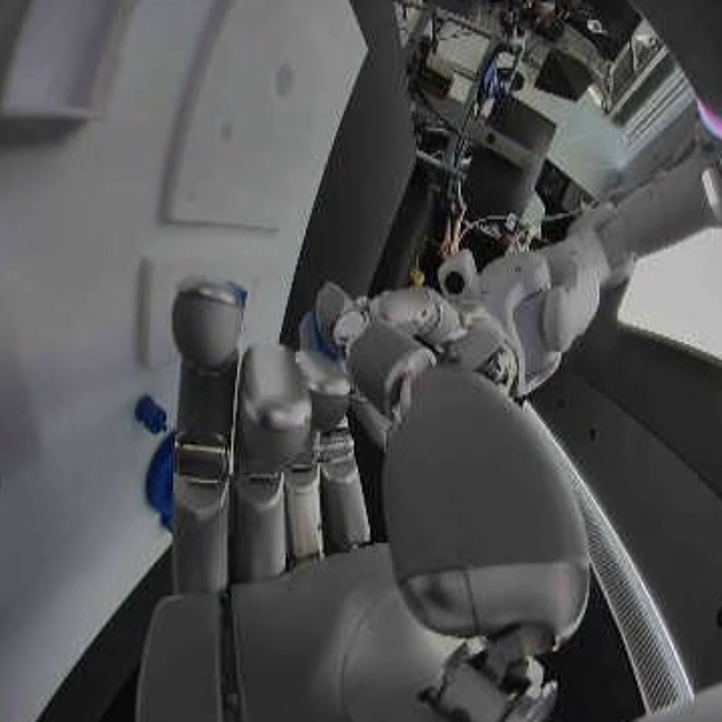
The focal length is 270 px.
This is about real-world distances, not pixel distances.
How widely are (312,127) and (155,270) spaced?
0.146 meters

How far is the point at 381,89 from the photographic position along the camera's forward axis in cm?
26.2

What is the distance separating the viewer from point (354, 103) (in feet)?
0.750

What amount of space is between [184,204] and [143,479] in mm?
149

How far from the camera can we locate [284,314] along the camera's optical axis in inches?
11.45

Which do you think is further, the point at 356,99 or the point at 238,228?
the point at 356,99

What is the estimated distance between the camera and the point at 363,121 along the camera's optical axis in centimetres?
26.3

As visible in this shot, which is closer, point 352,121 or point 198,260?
point 198,260

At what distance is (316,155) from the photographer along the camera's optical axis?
0.691 feet

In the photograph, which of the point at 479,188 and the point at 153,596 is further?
the point at 479,188

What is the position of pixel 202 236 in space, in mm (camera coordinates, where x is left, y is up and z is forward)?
(92, 59, 137)

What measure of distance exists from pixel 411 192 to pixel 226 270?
4.733ft

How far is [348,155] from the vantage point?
0.272 metres

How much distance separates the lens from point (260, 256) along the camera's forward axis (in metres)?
0.201

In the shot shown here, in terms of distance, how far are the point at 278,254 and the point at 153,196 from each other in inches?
5.22

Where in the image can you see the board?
(75, 212)

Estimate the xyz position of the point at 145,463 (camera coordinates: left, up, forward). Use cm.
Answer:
(14.9, -5.3, 14.7)

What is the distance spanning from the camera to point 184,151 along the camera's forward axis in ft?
0.323
